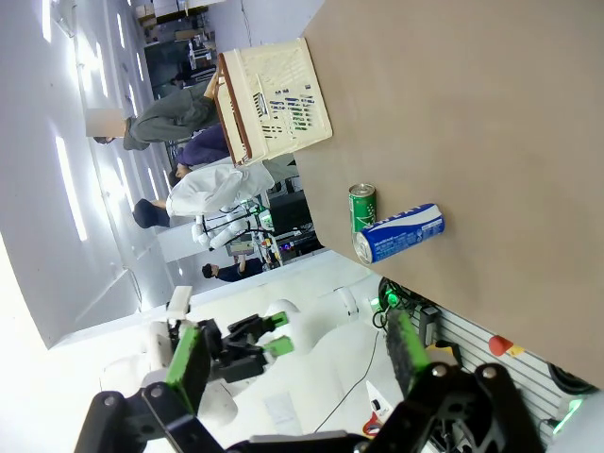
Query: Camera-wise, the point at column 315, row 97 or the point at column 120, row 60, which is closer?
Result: The point at column 315, row 97 is nearer the lens.
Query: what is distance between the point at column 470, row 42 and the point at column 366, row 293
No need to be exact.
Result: They're about 81cm apart.
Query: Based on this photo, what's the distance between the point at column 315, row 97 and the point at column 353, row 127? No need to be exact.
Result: About 14cm apart.
